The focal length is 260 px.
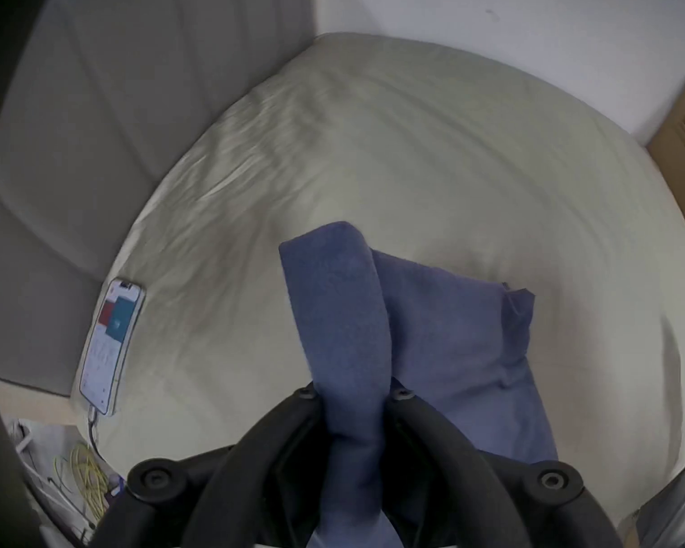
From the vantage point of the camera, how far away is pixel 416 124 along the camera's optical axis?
0.341m

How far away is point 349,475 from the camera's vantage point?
0.256 ft

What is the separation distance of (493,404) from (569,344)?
0.127m

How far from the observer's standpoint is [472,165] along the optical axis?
301mm

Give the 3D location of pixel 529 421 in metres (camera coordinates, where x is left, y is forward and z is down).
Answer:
(-0.163, 0.161, 0.133)

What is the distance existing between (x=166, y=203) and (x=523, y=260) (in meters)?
0.457

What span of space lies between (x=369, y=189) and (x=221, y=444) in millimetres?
303

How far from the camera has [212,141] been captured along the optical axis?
0.343 meters

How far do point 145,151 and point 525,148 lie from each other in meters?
0.584

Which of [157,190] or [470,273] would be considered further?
[157,190]

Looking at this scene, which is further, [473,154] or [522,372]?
[473,154]

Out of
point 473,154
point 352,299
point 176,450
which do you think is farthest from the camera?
point 473,154

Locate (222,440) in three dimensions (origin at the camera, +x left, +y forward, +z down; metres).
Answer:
(0.107, 0.179, 0.147)

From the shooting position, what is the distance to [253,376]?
0.203m

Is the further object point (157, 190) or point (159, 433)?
point (157, 190)

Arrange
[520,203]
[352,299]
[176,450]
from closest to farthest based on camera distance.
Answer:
[352,299] → [176,450] → [520,203]

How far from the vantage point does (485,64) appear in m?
0.530

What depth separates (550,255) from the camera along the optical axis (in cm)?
24.0

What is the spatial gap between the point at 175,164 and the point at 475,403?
1.552ft

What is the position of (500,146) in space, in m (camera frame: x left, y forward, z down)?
(-0.252, 0.324, -0.205)

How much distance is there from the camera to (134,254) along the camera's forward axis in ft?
0.854

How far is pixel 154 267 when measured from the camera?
0.251m

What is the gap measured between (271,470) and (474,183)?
1.130ft
